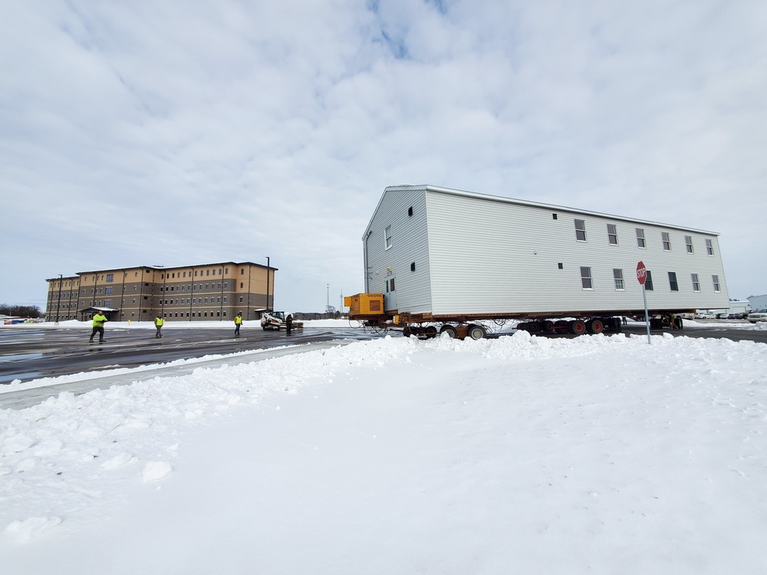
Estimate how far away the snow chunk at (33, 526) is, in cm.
227.6
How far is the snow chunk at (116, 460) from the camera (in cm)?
324.4
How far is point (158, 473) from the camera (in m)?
3.100
